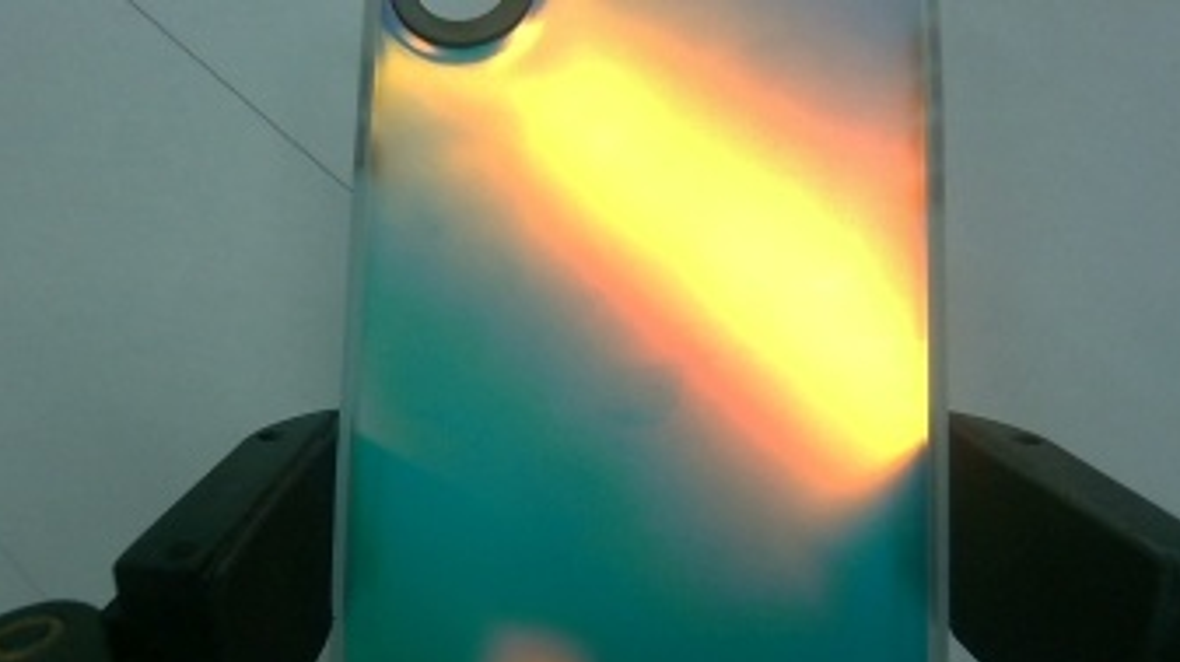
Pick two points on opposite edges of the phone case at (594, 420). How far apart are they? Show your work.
Physical size ≈ 6.5 cm
Edges: (344, 420), (936, 420)
Apparent size = 936 - 344 = 592 px
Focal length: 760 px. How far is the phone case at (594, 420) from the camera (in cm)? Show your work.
Depth = focal length · physical size / apparent size = 760 · 6.5 / 592 = 8.3 cm
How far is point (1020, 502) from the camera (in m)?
0.077
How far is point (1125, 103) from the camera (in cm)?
14.9
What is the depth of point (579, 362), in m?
0.084
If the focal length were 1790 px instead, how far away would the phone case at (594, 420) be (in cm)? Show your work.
Depth = focal length · physical size / apparent size = 1790 · 6.5 / 592 = 19.7 cm
